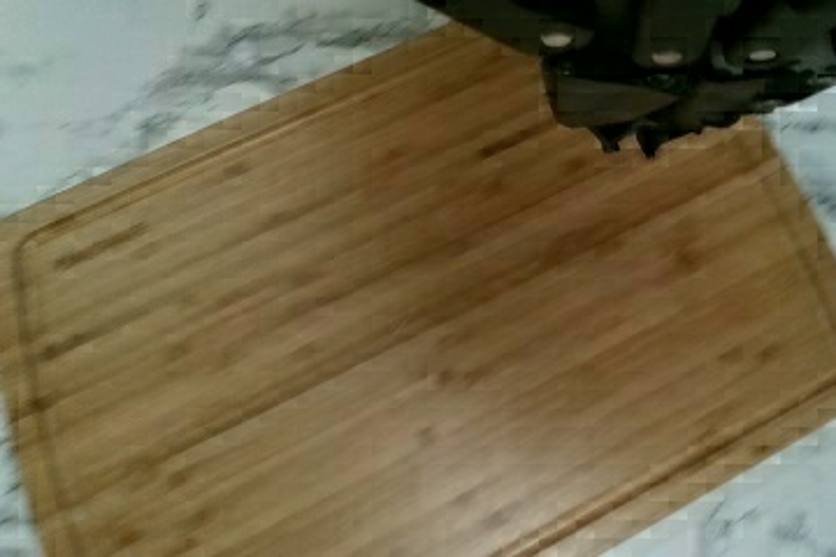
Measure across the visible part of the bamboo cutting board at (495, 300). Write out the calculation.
True size ≈ 42.5 cm
Edge pixels: (33, 497), (787, 177)
Apparent size = √((787 - 33)² + (497 - 177)²) = 819 px
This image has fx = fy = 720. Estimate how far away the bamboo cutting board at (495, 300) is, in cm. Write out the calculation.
Distance = focal length × true size / apparent size = 720 × 42.5 / 819 = 37.4 cm
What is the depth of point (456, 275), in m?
0.382
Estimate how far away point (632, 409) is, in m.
0.366
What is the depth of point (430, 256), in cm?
38.5
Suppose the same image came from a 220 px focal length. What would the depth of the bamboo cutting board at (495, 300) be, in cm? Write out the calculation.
Distance = focal length × true size / apparent size = 220 × 42.5 / 819 = 11.4 cm
